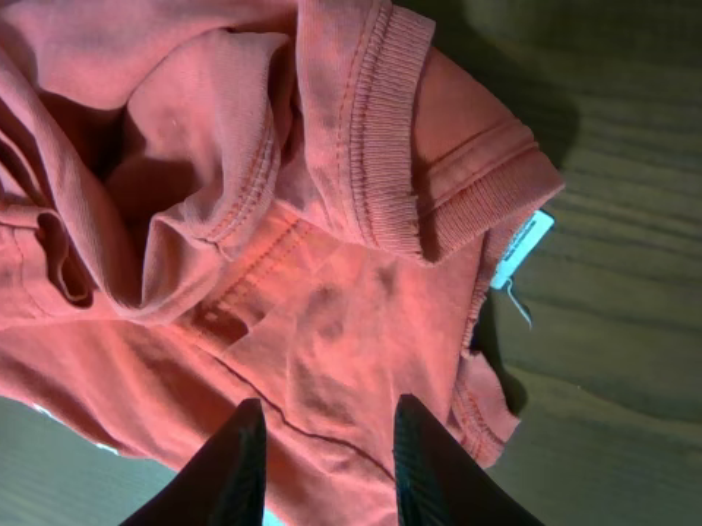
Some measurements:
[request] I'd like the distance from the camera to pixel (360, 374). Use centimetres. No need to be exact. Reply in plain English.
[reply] From the viewpoint of this photo, pixel (360, 374) is 19 centimetres away.
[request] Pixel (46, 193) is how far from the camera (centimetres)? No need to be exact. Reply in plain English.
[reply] The distance between the lens and pixel (46, 193) is 17 centimetres.
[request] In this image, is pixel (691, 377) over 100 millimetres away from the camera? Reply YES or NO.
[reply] YES.
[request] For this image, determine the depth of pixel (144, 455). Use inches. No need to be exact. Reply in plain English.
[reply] From the lens, pixel (144, 455) is about 9 inches away.
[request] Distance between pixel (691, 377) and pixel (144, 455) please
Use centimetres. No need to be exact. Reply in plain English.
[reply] The distance of pixel (691, 377) from pixel (144, 455) is about 24 centimetres.
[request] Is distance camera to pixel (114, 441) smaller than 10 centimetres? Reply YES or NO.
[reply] NO.
